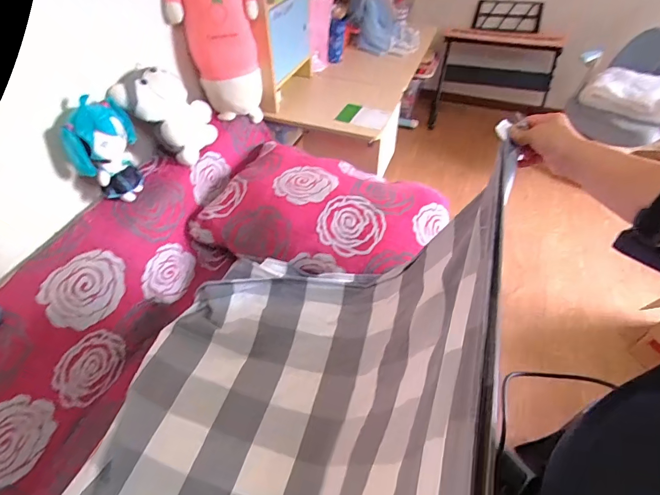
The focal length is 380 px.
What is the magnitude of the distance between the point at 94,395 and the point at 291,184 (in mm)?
757

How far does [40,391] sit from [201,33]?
107.2 centimetres

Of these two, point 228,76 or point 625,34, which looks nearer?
point 228,76

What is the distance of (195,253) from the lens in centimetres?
121.2

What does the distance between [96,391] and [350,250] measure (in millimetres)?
738

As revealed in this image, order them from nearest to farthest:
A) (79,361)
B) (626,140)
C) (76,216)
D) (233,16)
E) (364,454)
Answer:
(364,454) → (79,361) → (76,216) → (233,16) → (626,140)

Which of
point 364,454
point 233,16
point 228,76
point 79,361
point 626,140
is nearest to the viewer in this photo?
point 364,454

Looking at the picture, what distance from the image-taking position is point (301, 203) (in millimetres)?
1112

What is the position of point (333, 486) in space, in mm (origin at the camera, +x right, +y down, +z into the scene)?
(7, 424, 681)

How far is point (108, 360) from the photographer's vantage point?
3.206 feet

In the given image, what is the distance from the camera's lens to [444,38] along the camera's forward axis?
2546mm

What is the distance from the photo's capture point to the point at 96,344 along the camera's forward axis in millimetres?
939

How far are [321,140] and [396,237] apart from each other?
2.123ft

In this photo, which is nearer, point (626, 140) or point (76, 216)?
point (76, 216)

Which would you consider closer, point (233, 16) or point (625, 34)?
point (233, 16)

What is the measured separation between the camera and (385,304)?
918mm

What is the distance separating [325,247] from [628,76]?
1.837 meters

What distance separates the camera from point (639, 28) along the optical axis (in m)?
1.955

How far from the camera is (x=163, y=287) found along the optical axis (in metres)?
1.092

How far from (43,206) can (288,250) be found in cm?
61.9

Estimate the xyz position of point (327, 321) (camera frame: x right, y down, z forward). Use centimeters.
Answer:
(-0.7, 19.4, 101.0)

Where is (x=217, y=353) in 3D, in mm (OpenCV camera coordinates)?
(-280, 263, 955)

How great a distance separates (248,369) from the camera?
0.954m
